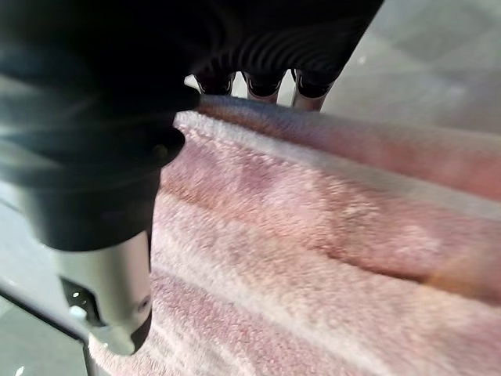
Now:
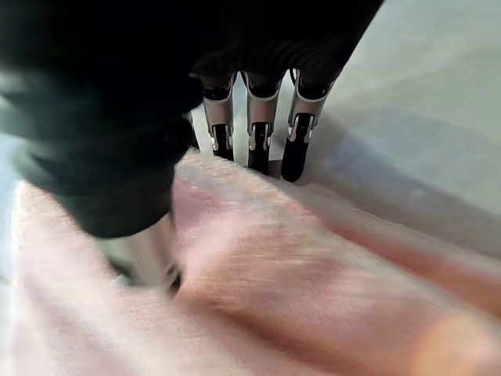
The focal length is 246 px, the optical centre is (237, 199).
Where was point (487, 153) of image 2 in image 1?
out of view
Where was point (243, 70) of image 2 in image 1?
on the gripper
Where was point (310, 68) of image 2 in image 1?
on the gripper
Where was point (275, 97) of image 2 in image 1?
on the gripper
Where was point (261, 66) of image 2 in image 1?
on the gripper
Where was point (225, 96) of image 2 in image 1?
on the gripper
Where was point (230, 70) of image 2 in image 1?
on the gripper
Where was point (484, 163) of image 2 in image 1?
out of view
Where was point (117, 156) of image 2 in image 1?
on the gripper
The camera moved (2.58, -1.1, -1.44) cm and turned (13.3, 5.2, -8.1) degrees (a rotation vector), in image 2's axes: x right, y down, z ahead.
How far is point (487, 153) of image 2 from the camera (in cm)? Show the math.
In image 1: out of view, so can't triangulate
Depth ≈ 17.1 cm
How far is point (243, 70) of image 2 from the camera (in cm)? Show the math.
In image 1: it moves with the camera, so can't triangulate
Depth ≈ 7.9 cm
